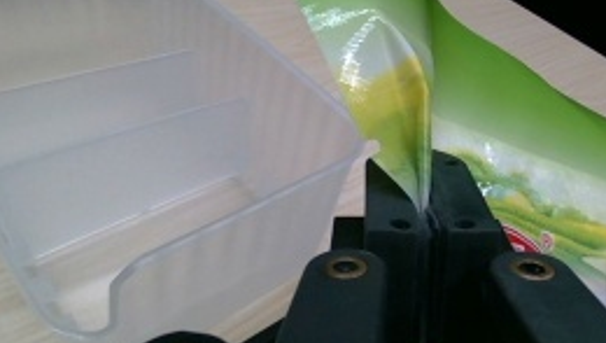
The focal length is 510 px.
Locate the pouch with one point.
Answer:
[518,162]

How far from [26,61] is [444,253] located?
0.344m

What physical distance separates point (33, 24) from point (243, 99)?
148mm

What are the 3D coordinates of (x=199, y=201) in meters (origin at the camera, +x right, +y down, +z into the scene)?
(-0.060, 0.018, 0.311)

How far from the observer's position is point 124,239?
0.285 metres

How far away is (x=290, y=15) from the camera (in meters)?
0.501

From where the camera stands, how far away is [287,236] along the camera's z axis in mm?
233

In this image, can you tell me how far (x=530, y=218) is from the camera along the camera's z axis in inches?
5.36

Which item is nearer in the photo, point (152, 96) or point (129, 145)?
point (129, 145)

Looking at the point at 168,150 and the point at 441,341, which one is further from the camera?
the point at 168,150

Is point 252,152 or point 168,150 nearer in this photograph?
point 168,150

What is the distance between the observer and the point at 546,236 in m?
0.137

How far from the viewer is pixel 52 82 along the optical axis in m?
0.274

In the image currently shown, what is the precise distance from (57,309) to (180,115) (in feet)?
0.355

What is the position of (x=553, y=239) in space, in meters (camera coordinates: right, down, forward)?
(0.072, 0.020, 0.137)

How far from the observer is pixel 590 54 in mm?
555

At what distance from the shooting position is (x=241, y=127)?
30.2cm

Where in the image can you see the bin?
[103, 131]
